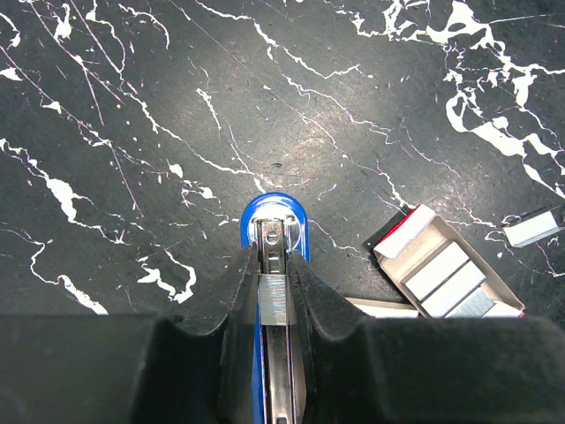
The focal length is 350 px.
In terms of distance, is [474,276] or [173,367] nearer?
[173,367]

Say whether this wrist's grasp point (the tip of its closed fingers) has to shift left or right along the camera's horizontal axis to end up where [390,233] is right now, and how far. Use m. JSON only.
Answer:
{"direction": "right", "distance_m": 0.061}

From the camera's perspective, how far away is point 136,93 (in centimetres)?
20.0

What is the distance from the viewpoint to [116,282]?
197mm

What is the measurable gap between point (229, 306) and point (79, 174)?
0.161 meters

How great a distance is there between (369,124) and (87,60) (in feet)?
0.553

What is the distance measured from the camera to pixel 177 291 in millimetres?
196

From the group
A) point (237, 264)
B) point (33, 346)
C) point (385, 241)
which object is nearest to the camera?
point (33, 346)

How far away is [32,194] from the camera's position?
20.1 cm

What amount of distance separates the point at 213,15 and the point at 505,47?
6.59 inches

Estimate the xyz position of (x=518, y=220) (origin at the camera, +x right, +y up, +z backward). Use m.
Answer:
(0.134, -0.003, -0.189)

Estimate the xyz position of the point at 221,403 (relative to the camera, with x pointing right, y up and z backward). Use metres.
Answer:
(-0.010, -0.035, -0.065)

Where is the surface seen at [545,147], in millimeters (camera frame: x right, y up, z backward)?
(150, 37, -190)

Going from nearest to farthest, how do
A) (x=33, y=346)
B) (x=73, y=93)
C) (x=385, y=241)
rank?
(x=33, y=346)
(x=385, y=241)
(x=73, y=93)

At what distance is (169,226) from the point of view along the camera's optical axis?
19.7 centimetres

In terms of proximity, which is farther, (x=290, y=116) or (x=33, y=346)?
(x=290, y=116)

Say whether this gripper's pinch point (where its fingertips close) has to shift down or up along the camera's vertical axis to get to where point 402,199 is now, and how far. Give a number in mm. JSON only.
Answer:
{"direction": "up", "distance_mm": 27}

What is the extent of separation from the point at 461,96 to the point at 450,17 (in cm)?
4.6

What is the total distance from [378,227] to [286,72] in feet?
0.334

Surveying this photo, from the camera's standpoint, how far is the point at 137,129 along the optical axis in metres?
0.200

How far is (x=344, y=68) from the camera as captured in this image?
19.6 cm

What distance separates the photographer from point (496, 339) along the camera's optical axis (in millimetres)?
32

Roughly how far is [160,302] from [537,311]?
0.686 ft

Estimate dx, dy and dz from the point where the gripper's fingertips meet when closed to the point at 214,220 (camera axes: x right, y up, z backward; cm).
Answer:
(-3.3, 1.5, -4.7)

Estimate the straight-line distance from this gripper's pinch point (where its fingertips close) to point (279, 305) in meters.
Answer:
0.025

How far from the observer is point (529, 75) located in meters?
0.192

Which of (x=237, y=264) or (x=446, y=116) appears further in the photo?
(x=446, y=116)
